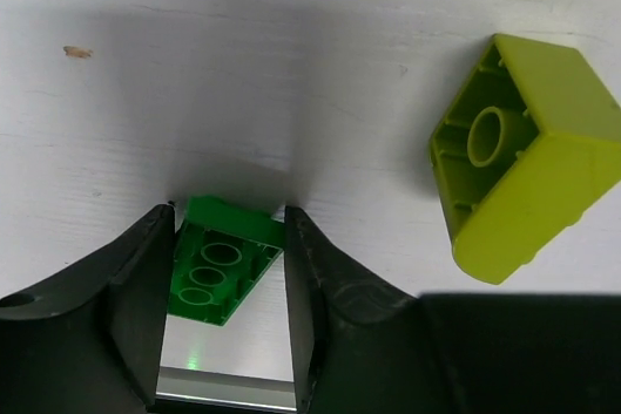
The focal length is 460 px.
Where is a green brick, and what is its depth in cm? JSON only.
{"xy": [530, 143], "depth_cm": 8.4}
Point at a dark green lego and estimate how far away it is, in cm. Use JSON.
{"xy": [229, 243], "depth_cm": 14.4}
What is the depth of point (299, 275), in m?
0.100
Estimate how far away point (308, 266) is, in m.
0.093
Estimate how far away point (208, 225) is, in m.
0.136
